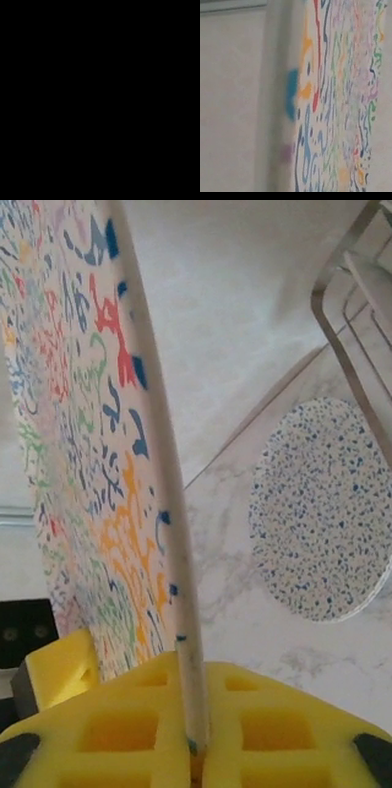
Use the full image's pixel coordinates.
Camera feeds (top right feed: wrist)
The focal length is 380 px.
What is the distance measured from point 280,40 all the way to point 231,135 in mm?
616

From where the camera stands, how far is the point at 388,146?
2.103 feet

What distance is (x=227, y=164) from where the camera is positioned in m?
0.648

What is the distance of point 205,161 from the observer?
651 mm

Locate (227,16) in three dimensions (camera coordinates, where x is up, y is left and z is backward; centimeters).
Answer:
(14.5, 12.7, -69.4)

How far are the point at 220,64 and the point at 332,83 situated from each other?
562 mm

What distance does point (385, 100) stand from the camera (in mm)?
654

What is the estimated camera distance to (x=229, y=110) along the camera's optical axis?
665 millimetres

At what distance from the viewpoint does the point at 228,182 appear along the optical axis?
642 mm

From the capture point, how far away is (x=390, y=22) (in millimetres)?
676

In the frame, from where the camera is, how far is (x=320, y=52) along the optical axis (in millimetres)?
115

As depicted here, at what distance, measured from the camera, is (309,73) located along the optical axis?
0.344 ft

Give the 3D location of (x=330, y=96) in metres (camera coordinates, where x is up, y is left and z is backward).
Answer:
(0.000, -0.012, -0.140)

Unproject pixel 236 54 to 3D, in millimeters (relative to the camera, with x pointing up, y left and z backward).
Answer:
(75, 108, -682)
